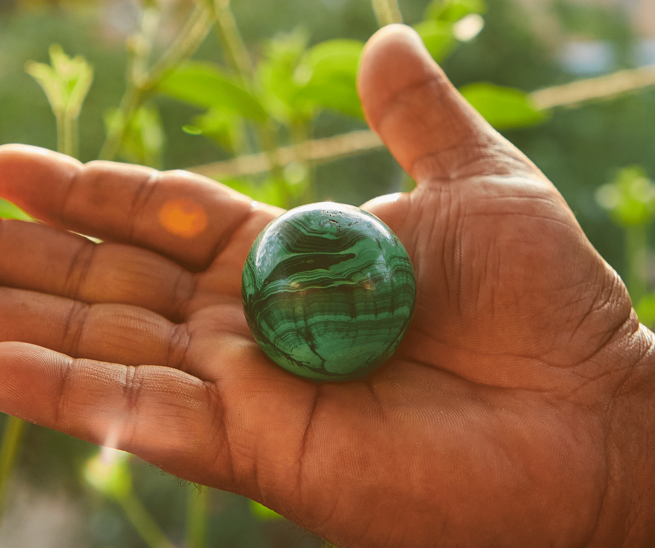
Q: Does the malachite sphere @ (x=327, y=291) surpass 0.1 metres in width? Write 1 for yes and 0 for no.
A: 0
